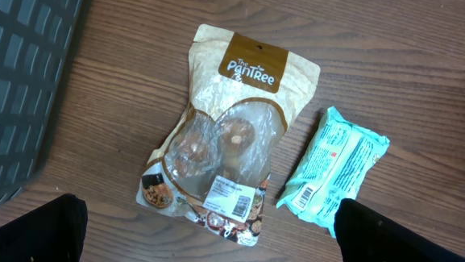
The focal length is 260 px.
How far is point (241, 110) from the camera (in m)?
0.283
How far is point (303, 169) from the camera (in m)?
0.292
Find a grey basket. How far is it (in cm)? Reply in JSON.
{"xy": [18, 12], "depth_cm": 19.3}
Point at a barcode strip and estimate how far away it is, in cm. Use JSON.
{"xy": [243, 201], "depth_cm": 27.6}
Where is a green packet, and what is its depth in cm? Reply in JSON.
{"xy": [347, 147], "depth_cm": 28.3}
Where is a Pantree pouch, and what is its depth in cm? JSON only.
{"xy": [204, 182], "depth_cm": 27.9}
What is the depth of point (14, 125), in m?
0.224
